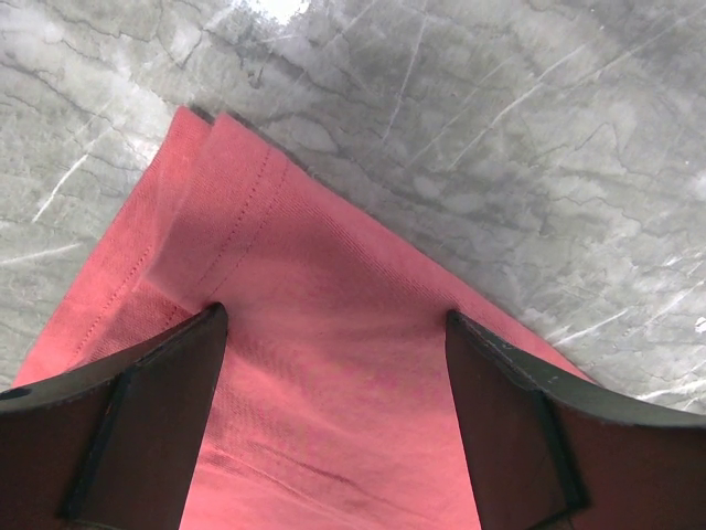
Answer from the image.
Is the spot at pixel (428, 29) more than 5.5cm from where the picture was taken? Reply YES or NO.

YES

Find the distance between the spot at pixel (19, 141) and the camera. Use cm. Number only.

12.9

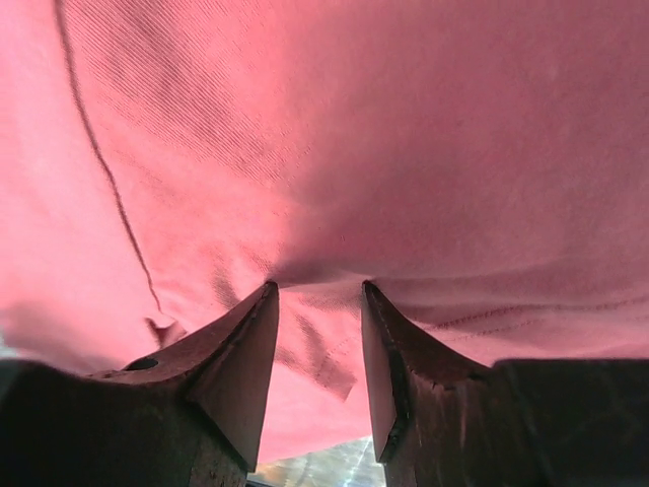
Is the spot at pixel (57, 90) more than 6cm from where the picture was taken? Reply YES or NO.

YES

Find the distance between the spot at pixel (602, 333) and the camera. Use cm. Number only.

13.4

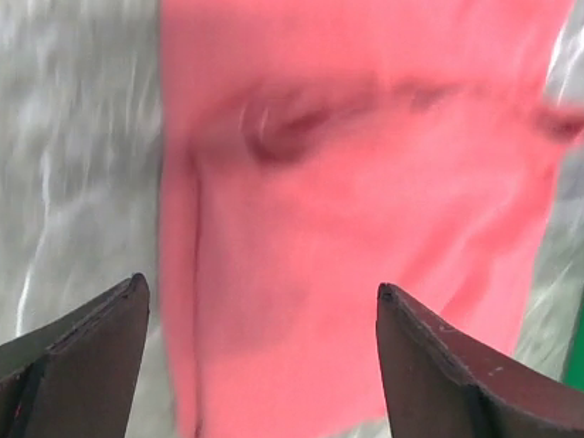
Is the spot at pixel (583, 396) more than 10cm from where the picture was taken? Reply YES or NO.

NO

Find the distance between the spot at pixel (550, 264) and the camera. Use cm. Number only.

41.3

